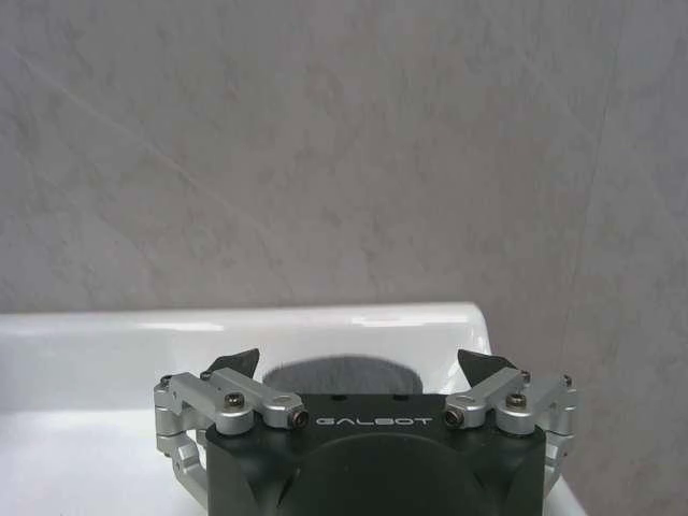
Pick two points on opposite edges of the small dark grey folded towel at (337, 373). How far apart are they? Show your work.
Real size ~ 10.2 cm
Endpoints: (267, 373), (417, 375)
Size in the image = sqrt((417 - 267)**2 + (375 - 373)**2) = 150 px
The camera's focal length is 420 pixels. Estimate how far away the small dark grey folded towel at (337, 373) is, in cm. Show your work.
Distance = focal length * real size / size in the image = 420 * 10.2 / 150 = 28.6 cm
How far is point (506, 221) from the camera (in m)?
0.293
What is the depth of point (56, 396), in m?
0.292
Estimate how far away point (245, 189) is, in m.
0.277
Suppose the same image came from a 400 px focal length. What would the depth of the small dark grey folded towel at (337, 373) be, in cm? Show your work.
Distance = focal length * real size / size in the image = 400 * 10.2 / 150 = 27.2 cm
